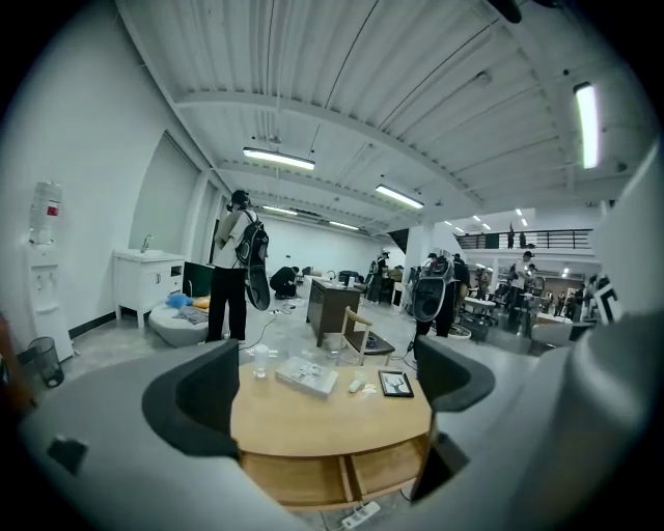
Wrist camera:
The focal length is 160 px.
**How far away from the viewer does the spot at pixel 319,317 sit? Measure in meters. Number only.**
1.86

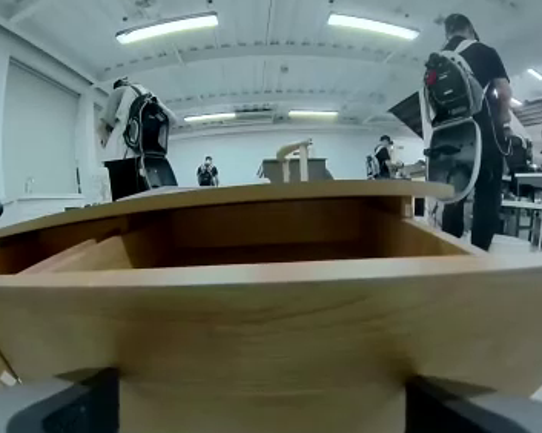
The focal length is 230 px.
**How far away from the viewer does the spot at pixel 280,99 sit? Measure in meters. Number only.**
5.00

